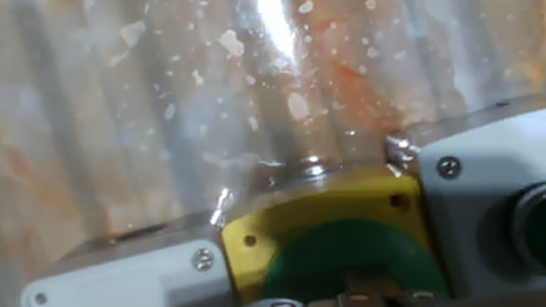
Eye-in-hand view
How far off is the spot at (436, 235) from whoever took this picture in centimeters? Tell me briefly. Depth: 24.8 cm.
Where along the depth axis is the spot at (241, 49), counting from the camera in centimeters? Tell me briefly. I'd say 31.2 cm.
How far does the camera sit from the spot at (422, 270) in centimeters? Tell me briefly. 23.5 cm.
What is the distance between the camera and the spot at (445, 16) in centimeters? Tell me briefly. Around 31.2 cm.
